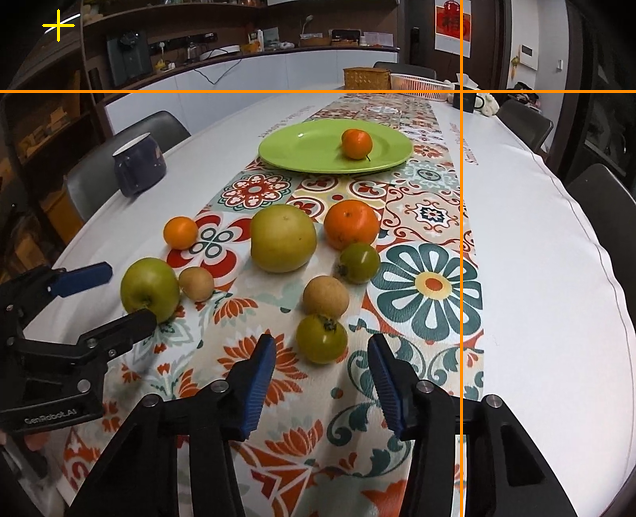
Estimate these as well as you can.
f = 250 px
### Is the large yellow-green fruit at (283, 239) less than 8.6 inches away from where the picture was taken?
yes

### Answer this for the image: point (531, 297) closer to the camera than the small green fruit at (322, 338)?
no

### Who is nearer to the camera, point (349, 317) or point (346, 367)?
point (346, 367)

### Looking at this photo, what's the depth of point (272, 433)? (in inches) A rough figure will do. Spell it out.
four inches

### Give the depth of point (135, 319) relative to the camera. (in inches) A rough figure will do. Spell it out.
four inches

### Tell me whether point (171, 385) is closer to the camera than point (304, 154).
yes

